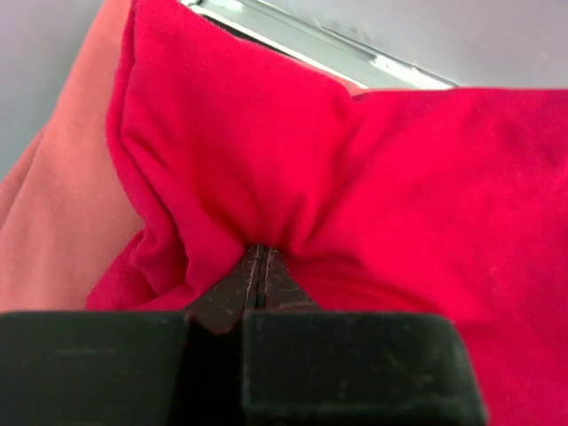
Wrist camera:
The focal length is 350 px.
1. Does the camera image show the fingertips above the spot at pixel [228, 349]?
yes
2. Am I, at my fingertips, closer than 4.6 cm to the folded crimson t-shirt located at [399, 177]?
no
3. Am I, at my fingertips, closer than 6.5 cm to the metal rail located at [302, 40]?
no
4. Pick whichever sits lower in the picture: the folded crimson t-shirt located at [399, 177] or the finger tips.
the finger tips
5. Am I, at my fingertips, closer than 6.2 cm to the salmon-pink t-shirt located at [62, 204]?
no
